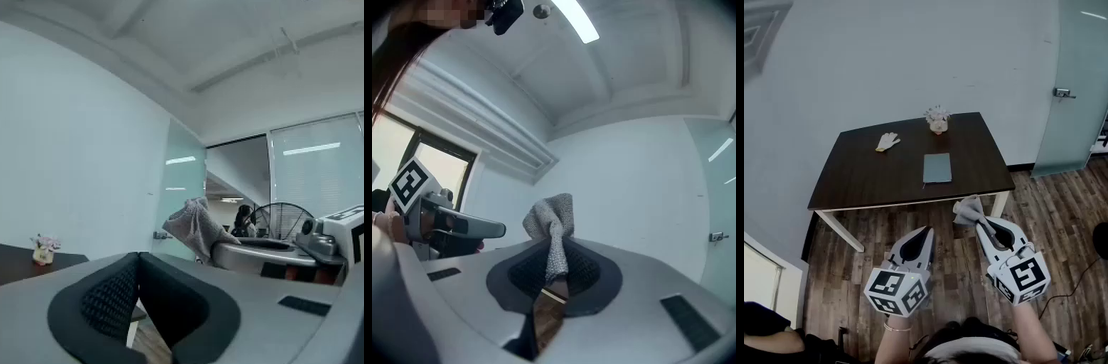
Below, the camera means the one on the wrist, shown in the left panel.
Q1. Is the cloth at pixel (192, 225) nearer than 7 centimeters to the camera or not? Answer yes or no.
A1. no

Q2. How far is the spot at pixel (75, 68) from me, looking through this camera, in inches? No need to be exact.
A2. 44 inches

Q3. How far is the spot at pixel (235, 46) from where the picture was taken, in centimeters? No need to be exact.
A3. 208 centimeters

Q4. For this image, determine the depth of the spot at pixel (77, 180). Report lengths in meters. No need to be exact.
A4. 1.10 meters

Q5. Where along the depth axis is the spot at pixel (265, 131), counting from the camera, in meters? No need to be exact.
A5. 2.18 meters

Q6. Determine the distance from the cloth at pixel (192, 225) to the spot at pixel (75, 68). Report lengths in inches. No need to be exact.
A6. 71 inches

